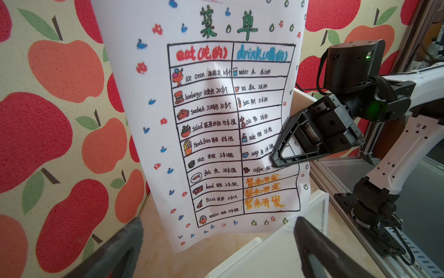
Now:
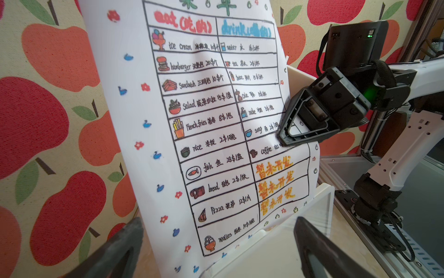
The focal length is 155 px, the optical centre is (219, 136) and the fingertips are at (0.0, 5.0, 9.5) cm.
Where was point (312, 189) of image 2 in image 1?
[304, 200]
